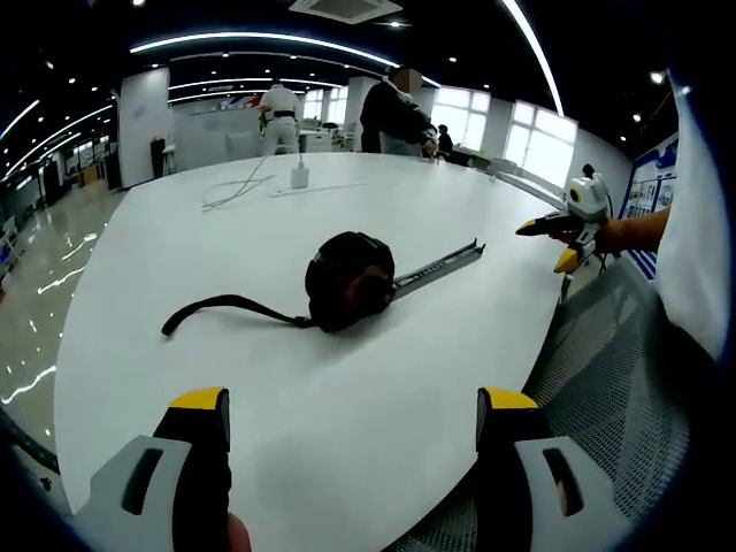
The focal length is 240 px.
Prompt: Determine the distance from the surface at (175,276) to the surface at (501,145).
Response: Around 5884 mm, point to point.

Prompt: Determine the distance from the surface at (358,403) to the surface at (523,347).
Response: Around 209 mm, point to point.

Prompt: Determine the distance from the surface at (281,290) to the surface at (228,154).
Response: Around 1046 mm, point to point.

